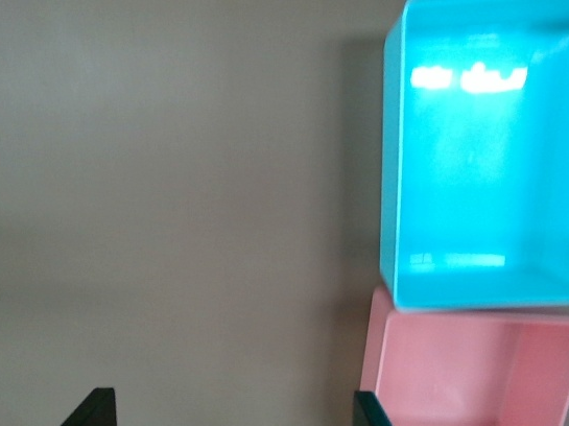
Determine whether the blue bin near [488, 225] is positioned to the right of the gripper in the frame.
yes

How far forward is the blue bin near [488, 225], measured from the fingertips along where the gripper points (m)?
about 0.328 meters

